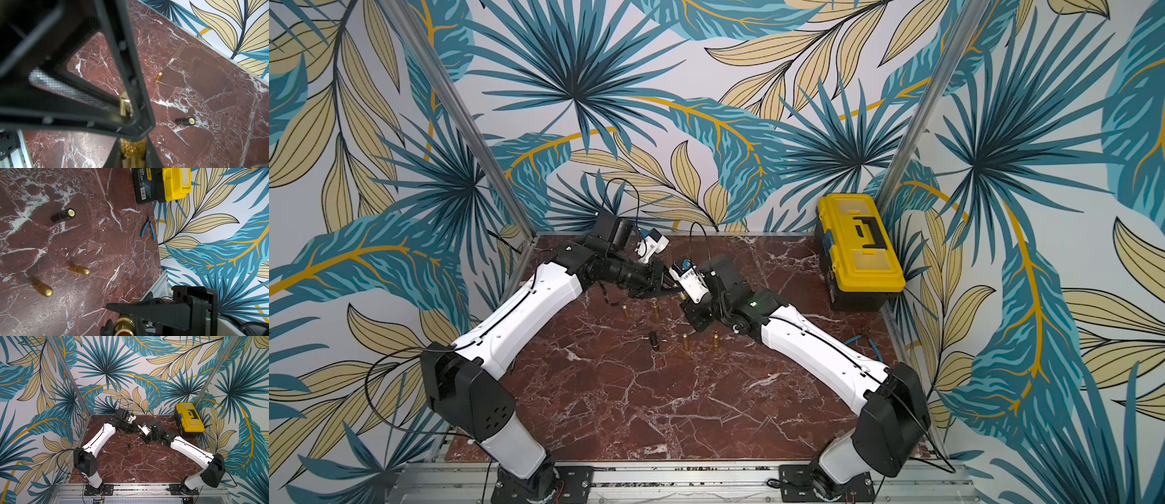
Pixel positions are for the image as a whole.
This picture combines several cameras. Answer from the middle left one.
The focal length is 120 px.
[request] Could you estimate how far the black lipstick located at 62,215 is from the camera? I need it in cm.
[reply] Estimated at 23.1 cm.
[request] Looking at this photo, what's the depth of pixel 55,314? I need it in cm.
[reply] Roughly 27.3 cm from the viewpoint.
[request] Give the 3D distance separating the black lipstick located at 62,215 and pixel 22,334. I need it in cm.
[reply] Roughly 24.0 cm.
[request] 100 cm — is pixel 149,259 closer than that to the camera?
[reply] yes
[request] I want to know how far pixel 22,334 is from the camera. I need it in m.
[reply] Depth: 0.223 m.
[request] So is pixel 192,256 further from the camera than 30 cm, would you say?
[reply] yes
